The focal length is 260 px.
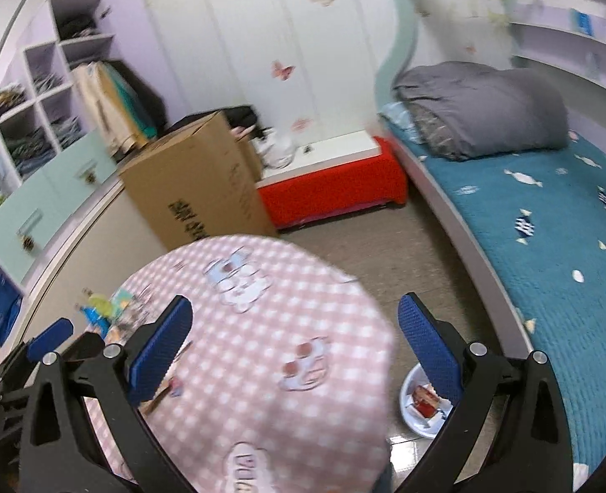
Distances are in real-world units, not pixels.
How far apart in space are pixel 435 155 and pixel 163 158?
3.584 ft

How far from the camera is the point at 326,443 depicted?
0.594 ft

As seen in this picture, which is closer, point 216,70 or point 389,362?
point 389,362

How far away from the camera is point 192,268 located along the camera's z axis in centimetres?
41.8

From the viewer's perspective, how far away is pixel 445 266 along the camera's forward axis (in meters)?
1.051

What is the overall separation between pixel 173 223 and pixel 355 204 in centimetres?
94.2

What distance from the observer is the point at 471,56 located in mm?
1005

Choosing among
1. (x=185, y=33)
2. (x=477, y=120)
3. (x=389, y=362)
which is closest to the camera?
(x=389, y=362)

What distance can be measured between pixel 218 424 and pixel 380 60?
1620 mm

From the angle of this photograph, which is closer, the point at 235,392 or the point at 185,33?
the point at 235,392

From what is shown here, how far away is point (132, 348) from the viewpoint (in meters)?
0.068

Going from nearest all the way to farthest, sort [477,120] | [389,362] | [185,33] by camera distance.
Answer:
[389,362]
[477,120]
[185,33]

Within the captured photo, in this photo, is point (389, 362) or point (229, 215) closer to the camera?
point (389, 362)

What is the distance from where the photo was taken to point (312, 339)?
26.7 cm

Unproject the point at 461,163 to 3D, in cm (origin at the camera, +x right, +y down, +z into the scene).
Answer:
(64.2, -31.5, 84.6)

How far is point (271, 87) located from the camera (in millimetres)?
1247

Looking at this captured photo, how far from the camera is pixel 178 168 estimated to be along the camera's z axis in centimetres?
83.6

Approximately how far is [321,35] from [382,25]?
0.359 meters

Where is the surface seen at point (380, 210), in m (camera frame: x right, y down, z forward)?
(0.458, -0.207, 1.448)

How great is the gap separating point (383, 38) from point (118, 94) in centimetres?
142.8

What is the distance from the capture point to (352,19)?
962 mm

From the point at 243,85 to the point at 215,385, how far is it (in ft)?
4.835

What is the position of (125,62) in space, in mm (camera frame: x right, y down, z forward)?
(-1028, -1034, 914)
